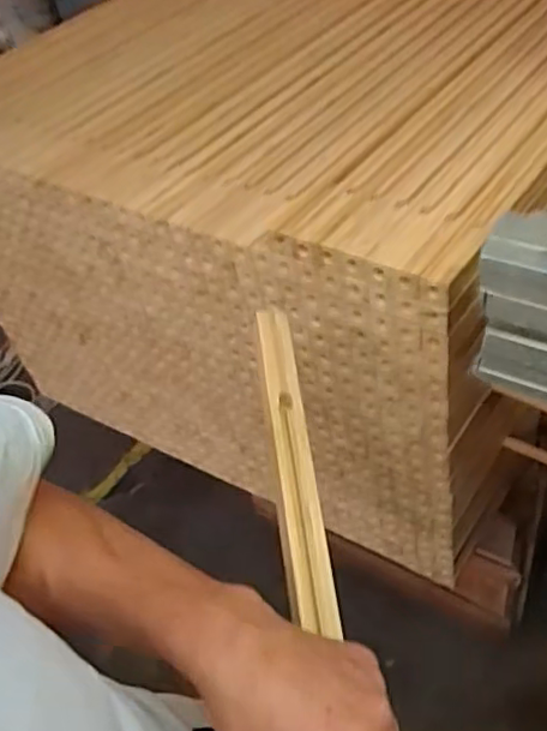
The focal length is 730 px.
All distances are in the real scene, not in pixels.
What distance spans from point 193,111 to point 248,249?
331mm

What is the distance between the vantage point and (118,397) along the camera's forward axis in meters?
1.190

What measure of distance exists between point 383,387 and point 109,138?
45.7 cm

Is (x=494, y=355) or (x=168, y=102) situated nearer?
(x=494, y=355)

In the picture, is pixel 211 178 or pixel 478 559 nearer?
pixel 211 178

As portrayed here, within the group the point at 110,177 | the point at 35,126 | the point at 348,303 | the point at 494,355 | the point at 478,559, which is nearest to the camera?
the point at 494,355

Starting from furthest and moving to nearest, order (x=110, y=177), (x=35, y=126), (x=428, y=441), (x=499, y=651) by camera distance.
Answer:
(x=499, y=651), (x=35, y=126), (x=110, y=177), (x=428, y=441)

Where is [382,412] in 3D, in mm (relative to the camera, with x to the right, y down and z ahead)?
(110, 47, 726)

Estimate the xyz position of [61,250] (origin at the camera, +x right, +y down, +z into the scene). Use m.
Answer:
(-0.251, -0.137, 0.947)

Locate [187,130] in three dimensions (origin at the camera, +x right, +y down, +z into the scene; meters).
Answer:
(-0.093, -0.267, 0.886)

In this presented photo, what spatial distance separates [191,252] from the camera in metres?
0.750

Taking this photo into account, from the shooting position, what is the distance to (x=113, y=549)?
41.9cm

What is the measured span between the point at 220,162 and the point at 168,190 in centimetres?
8.3

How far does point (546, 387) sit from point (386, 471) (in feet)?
1.238

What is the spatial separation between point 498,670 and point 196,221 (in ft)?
4.354

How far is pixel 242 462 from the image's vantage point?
105.1 centimetres

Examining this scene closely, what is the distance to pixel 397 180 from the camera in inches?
26.35

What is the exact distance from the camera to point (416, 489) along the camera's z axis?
79.7cm

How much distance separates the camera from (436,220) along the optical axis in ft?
2.029

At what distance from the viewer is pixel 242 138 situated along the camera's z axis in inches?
33.48

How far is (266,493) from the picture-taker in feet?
3.566

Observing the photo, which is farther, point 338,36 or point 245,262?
point 338,36

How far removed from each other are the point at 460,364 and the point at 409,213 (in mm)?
137
